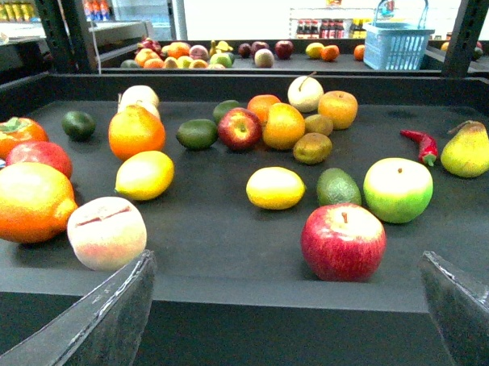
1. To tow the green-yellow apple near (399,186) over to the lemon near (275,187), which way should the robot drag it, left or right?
Left.
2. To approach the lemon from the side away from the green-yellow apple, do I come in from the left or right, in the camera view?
Left.
